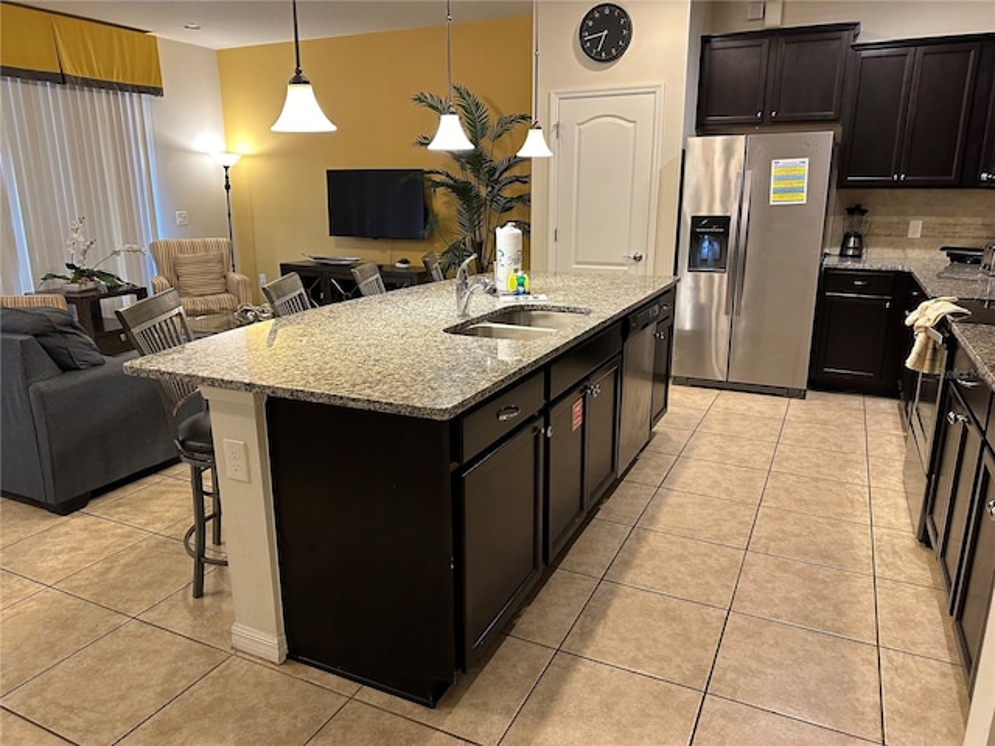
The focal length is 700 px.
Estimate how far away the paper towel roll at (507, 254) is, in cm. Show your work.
Edge pixels: (509, 222), (507, 292)
Physical size ~ 33.7 cm
Apparent size = sqrt((509 - 507)**2 + (292 - 222)**2) = 70 px
Depth = focal length * physical size / apparent size = 700 * 33.7 / 70 = 337.0 cm
